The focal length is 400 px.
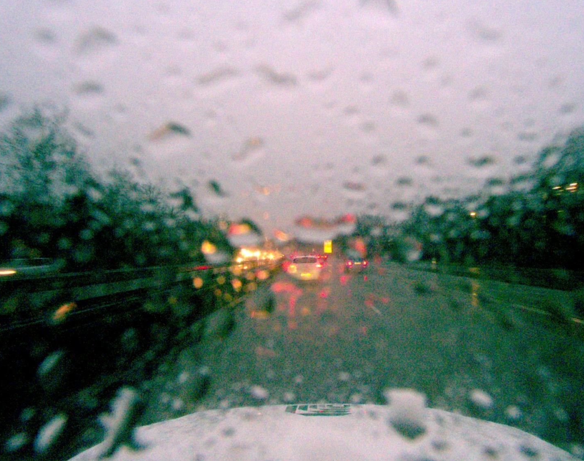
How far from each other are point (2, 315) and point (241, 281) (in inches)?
622

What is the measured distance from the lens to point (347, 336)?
286 inches

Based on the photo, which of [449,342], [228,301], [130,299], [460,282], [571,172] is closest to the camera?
[449,342]

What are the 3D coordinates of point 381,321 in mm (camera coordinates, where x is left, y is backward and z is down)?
(-2007, -8680, 2006)

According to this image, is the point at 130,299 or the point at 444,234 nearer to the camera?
the point at 130,299

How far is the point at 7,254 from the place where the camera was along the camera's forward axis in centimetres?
3673

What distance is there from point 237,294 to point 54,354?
8.95 metres

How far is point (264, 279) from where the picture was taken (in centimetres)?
2325

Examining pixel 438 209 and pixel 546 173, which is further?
pixel 546 173

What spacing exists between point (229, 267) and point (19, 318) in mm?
11901

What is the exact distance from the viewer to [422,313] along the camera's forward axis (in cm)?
982

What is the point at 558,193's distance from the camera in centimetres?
2988

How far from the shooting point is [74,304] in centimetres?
625

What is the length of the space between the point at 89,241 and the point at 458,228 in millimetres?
39009

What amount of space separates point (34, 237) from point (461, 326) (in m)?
39.8

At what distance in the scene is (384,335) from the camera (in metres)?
7.13

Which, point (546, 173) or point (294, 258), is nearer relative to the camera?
point (294, 258)

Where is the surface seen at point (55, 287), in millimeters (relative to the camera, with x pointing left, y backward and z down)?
(3158, -5482, 768)

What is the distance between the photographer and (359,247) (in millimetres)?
30616

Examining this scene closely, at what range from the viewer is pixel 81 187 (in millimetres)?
40024

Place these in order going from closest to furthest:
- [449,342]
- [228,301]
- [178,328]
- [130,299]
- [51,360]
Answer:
[51,360]
[449,342]
[130,299]
[178,328]
[228,301]

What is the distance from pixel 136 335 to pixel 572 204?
33989mm

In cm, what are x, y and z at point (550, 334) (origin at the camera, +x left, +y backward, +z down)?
(-453, -665, 180)
